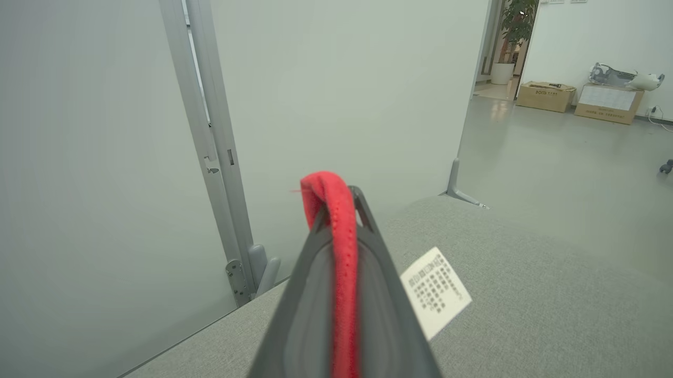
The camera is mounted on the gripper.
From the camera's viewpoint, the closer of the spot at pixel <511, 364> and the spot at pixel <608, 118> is the spot at pixel <511, 364>.
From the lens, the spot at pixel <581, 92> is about 250.8cm away.
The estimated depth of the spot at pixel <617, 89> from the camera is 230.1cm.
